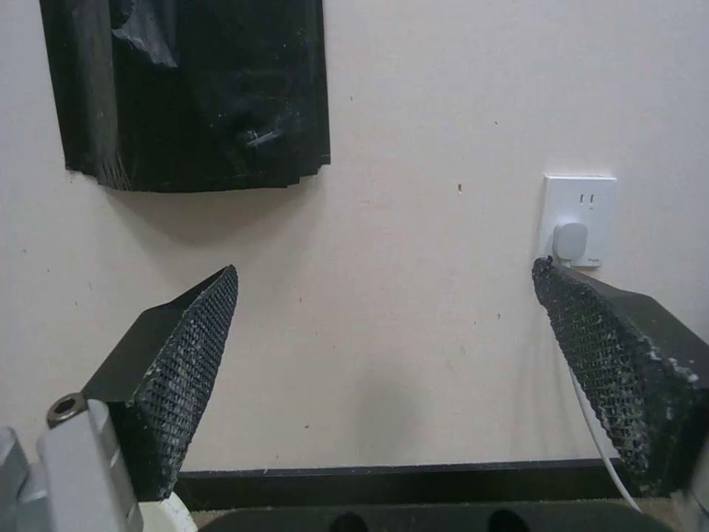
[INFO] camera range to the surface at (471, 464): 54.1 centimeters
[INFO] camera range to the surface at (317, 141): 41.7 centimeters
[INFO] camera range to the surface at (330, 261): 46.5 centimeters
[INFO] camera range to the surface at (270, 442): 54.0 centimeters
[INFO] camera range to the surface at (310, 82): 39.6 centimeters
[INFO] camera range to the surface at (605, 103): 41.2 centimeters
